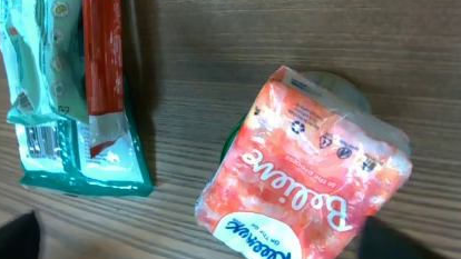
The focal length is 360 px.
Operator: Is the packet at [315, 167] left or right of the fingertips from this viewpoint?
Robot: right
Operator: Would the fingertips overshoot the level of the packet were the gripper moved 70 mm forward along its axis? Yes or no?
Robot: yes
